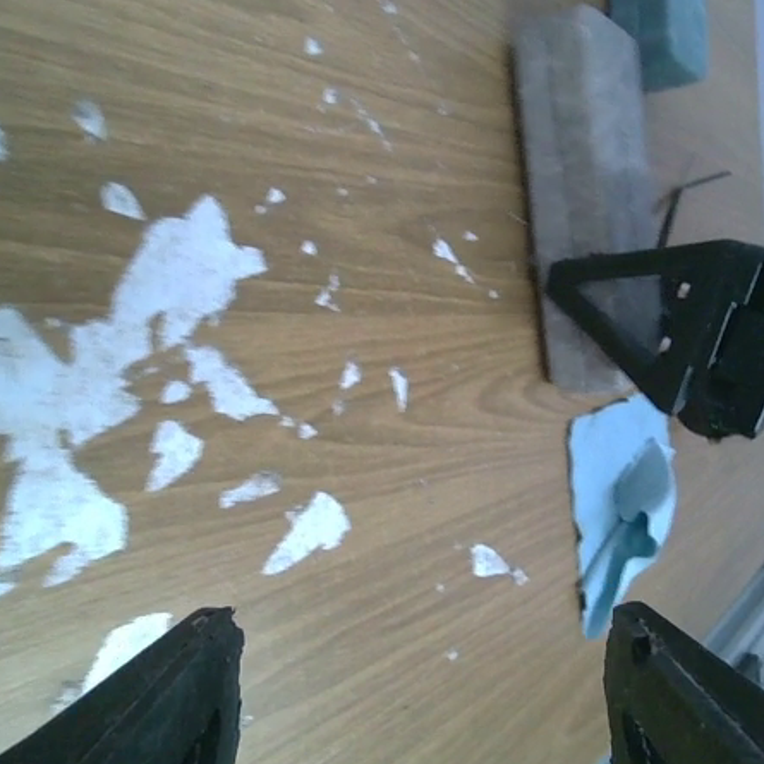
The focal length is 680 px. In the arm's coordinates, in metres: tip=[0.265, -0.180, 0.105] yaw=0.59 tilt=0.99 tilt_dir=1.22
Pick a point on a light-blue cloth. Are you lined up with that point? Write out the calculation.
Light-blue cloth: pixel (610, 436)
Where the gripper would land, going straight down: (102, 574)
Gap right in the image ≈ 0.273 m
Gap up in the image ≈ 0.034 m
Image right, in the arm's axes = (cos(yaw), sin(yaw)) = (cos(0.59), sin(0.59)) = (0.831, 0.556)
Image up, in the arm's axes = (-sin(yaw), cos(yaw)) = (-0.556, 0.831)
Move = gap right * image right + gap up * image up = 0.273 * (0.831, 0.556) + 0.034 * (-0.556, 0.831) = (0.208, 0.180) m
Target = tip + move = (0.265, -0.180) + (0.208, 0.180) = (0.473, 0.000) m
Length of the move = sqrt(0.208^2 + 0.180^2) = 0.275 m
Lined up (within 0.02 m)? 0.275 >= 0.02, so no
